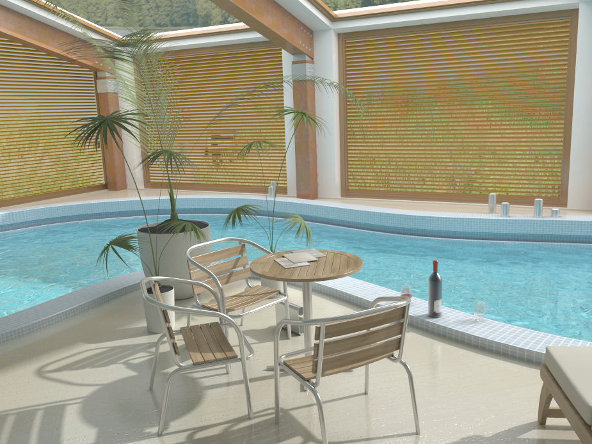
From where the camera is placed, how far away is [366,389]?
3.32 metres

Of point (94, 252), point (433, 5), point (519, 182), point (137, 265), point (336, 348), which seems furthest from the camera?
point (519, 182)

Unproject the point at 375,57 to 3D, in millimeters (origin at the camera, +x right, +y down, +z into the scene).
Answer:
(1443, -2994, 10314)

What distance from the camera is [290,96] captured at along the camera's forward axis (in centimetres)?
1076

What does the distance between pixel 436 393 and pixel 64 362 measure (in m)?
2.50

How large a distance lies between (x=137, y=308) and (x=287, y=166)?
648cm

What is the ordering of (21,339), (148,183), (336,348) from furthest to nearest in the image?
(148,183), (21,339), (336,348)

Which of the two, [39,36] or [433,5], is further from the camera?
[39,36]

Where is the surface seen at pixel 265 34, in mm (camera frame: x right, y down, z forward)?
(-491, -3070, 9306)

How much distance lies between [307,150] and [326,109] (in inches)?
32.9

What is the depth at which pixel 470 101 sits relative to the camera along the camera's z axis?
9.66 m

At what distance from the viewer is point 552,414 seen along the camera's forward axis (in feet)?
9.58

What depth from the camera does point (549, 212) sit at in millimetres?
8615

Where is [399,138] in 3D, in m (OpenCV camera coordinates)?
(1.90, -1.53, 10.36)

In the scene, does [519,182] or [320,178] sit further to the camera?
[519,182]

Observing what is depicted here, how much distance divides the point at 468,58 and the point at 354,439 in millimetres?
8135

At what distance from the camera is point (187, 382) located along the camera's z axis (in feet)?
11.7

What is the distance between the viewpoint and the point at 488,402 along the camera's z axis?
10.4ft

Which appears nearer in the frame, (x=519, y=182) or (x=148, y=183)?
(x=148, y=183)

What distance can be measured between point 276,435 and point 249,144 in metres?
2.72

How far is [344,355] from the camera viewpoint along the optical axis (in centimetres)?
272

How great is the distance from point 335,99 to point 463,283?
5.27 meters

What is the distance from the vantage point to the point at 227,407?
3.24 m
